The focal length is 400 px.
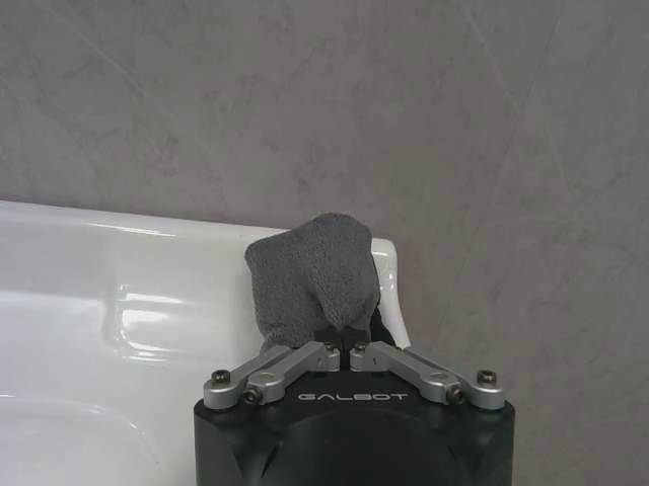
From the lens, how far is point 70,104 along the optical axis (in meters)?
0.26

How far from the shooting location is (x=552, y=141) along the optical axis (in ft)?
0.97

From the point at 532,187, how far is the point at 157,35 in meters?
0.30

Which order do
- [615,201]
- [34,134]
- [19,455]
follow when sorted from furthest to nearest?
1. [615,201]
2. [34,134]
3. [19,455]

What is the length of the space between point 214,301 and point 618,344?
0.43 meters

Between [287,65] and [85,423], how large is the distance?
0.26 meters

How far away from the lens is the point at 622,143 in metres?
0.30

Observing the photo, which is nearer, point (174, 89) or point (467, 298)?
point (174, 89)

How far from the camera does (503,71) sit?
0.876ft

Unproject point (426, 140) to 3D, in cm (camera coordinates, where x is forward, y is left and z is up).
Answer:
(29.0, -7.9, 7.9)

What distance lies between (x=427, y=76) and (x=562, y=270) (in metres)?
0.23

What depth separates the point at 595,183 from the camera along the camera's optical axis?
1.045 ft

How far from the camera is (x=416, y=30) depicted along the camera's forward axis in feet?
0.82

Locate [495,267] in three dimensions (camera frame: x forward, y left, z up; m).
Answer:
(0.361, -0.161, -0.020)

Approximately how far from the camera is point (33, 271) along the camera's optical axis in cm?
28.8

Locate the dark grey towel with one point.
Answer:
(309, 278)

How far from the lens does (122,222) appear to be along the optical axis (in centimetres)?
28.8

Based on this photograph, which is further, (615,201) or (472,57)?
(615,201)
